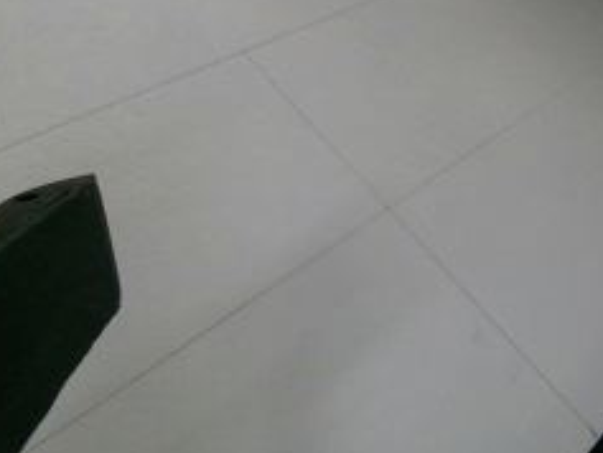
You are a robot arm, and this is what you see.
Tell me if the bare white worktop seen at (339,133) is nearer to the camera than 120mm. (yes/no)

no

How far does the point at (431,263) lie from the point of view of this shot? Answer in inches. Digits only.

7.9

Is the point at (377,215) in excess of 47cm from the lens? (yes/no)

no

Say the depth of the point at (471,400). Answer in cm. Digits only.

17.6

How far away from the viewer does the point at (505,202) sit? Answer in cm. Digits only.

22.1

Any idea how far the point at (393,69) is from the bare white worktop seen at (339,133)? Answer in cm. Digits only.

4.8

